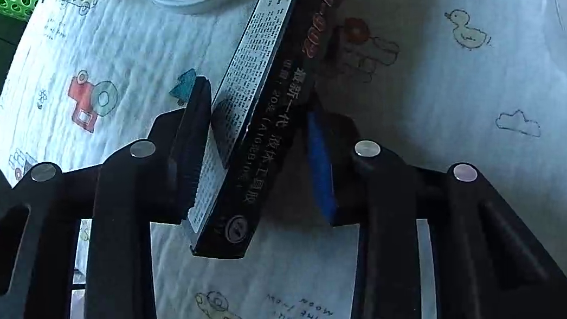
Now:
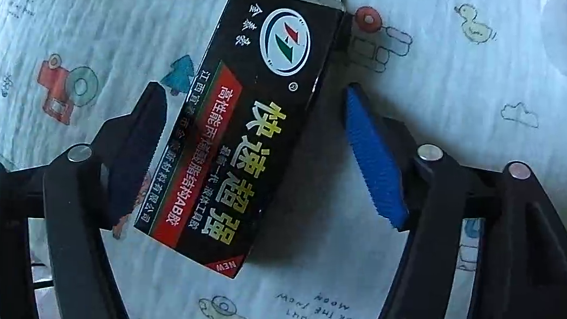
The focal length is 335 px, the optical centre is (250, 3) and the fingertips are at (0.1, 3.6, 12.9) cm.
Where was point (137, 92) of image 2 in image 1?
[151, 102]
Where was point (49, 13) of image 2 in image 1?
[78, 35]
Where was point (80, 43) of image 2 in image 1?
[103, 60]
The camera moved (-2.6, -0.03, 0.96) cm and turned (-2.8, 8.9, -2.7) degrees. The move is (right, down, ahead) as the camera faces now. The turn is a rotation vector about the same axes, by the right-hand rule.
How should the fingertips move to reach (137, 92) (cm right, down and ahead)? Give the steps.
Match in image 1: (151, 102)
Lens distortion: small
With the camera's turn undone = (151, 102) rotated by (2.8, -8.9, 2.7) degrees = (88, 84)
Parallax in x = 88 − 137 = -49 px
Pixels from centre = 88 − 250 = -162 px
Depth = (focal length × move right − pixels from centre × move ahead) / parallax = (335 × (-2.6) − (-162) × 0.96) / (-49) = (-871 − (-155.52)) / (-49) = -715.48 / (-49) = 14.6 cm
Right of the camera ≈ -5.2 cm
Down from the camera ≈ 4.1 cm
From the fingertips = (right, down, depth) − fingertips = (-5.2, 4.1, 14.6) − (0.1, 3.6, 12.9) = (-5.3, 0.5, 1.7) cm
Would closing now pinch that exact spot? no
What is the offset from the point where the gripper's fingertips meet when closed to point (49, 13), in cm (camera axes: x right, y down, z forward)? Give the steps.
Match in image 1: (78, 35)
Lens distortion: too large to triangulate
Estimated depth ≈ 17.3 cm
Right of the camera ≈ -12.0 cm
Down from the camera ≈ 0.6 cm
From the fingertips = (right, down, depth) − fingertips = (-12.0, 0.6, 17.3) − (0.1, 3.6, 12.9) = (-12.1, -3.0, 4.4) cm
Would closing now pinch that exact spot? no
